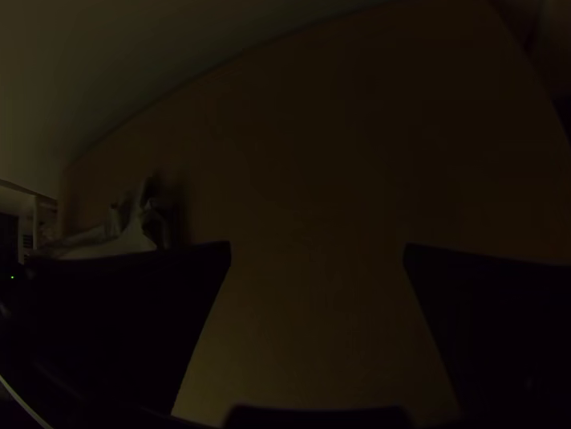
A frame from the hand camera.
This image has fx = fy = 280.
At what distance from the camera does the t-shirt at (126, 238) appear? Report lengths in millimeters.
457 millimeters
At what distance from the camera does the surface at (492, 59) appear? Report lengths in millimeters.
246 millimeters
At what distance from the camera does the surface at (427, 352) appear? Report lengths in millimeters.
258 millimeters
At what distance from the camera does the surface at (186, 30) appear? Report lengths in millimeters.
362 millimeters
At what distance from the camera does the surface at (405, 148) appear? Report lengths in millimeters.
292 millimeters
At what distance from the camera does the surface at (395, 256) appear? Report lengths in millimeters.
286 millimeters
